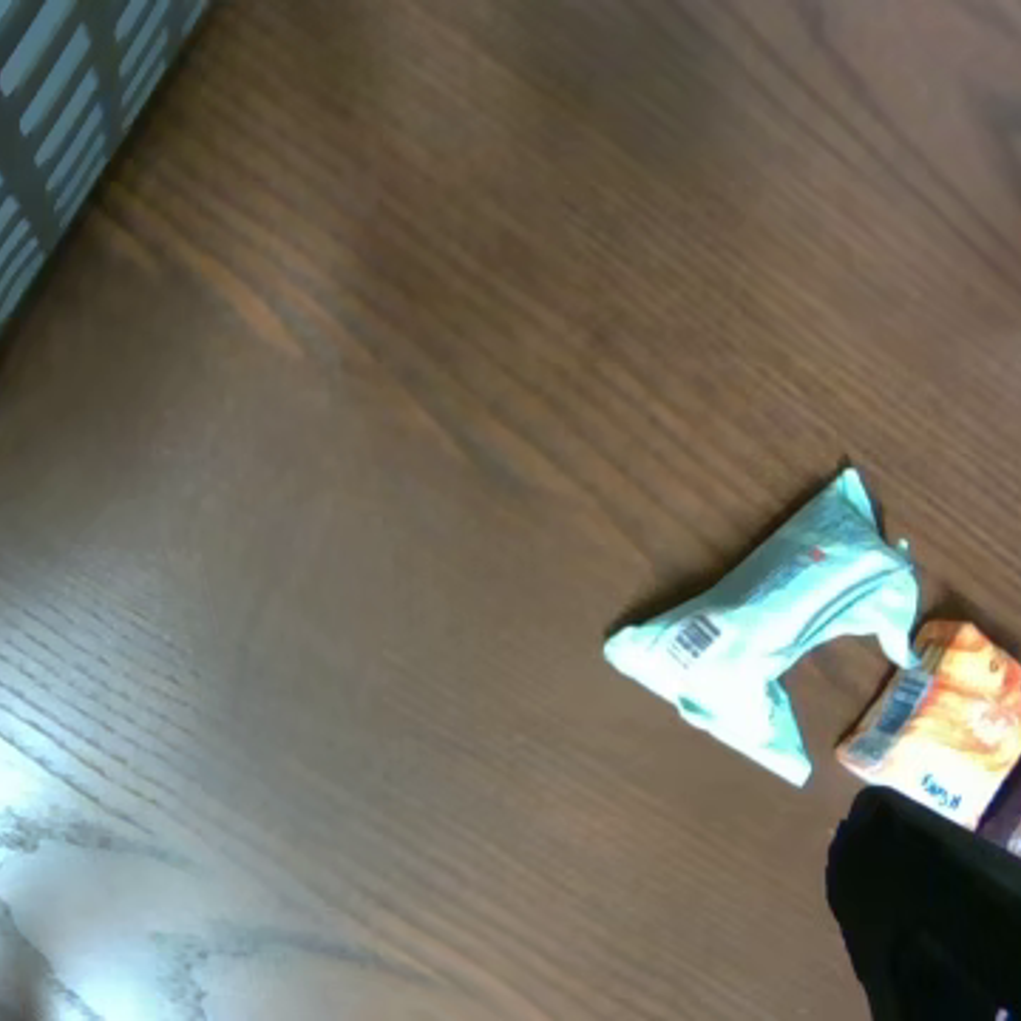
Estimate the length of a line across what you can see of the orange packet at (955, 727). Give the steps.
Actual span ~ 5.4 cm
Edge pixels: (890, 684), (1011, 764)
Apparent span = sqrt((1011 - 890)**2 + (764 - 684)**2) = 145 px
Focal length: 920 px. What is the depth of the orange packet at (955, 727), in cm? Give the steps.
Distance = focal length * actual span / apparent span = 920 * 5.4 / 145 = 34.3 cm
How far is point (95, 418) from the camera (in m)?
0.337
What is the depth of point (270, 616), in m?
0.348
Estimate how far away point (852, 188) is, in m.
0.385
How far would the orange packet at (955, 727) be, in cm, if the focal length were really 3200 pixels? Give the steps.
Distance = focal length * actual span / apparent span = 3200 * 5.4 / 145 = 119.2 cm
